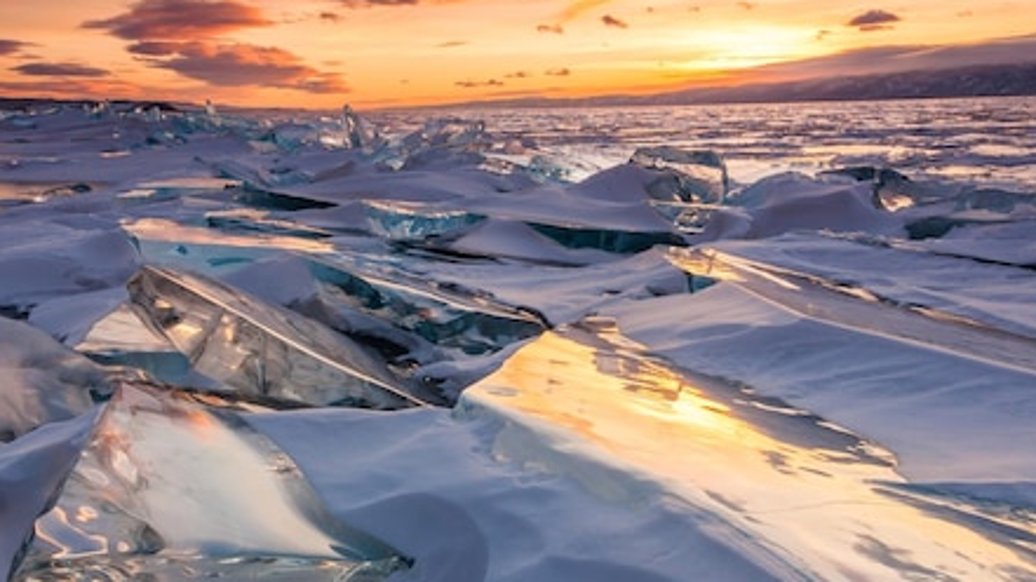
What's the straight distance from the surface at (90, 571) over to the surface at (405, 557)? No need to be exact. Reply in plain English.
Close to 0.4 meters.
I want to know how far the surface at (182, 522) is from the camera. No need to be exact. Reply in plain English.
Estimated at 1.5 meters.
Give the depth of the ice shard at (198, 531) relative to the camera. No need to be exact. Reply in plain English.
1.5 meters, roughly.
